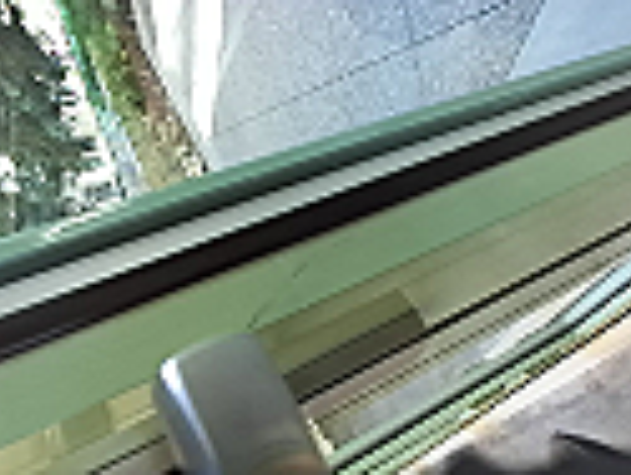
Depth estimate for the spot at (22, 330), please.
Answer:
0.143m
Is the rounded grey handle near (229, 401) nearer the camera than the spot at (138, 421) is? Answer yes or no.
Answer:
yes
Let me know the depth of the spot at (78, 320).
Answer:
0.146m
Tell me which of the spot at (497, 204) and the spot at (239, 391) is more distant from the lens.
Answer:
the spot at (497, 204)
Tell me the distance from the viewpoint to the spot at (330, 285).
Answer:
0.166m
